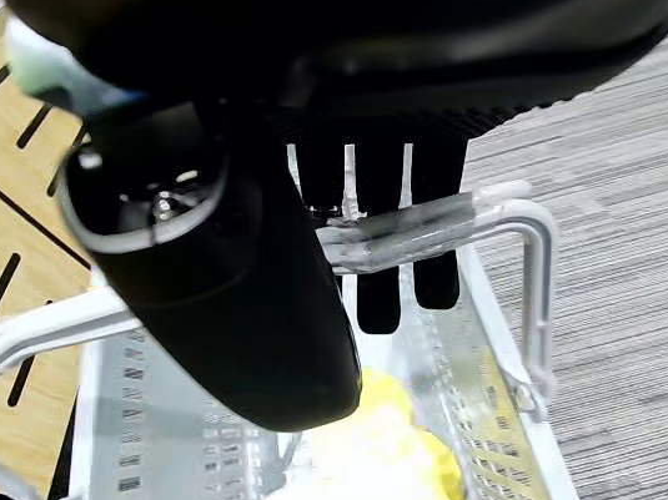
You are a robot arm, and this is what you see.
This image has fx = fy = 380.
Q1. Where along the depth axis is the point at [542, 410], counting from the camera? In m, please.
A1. 0.176 m

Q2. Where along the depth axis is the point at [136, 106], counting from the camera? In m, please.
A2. 0.056 m

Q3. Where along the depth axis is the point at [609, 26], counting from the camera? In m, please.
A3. 0.049 m

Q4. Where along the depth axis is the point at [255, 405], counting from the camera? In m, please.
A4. 0.086 m

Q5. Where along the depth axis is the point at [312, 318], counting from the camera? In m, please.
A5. 0.075 m

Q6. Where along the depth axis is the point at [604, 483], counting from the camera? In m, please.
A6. 0.494 m

